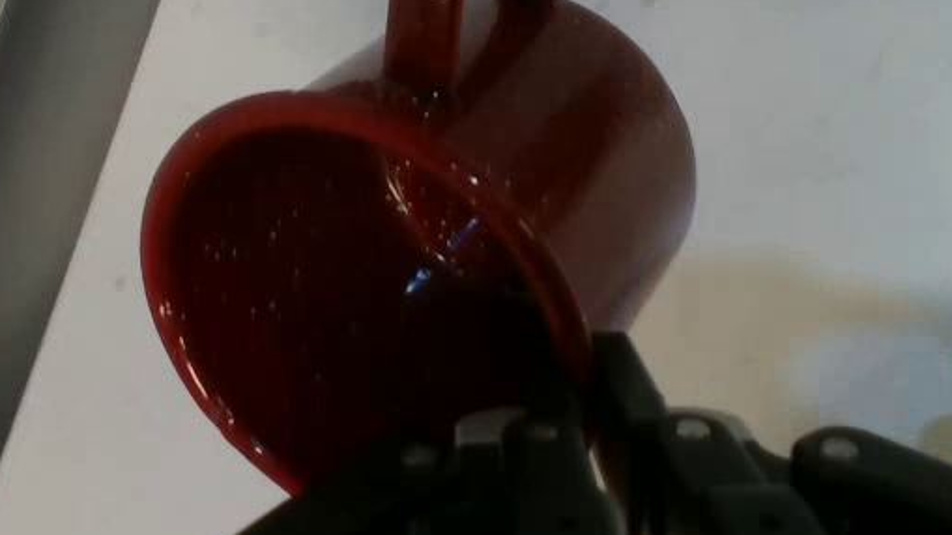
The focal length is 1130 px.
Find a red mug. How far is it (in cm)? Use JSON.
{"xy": [380, 247], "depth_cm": 24.7}
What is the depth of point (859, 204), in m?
0.339
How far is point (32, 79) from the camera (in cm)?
58.9
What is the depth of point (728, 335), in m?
0.352
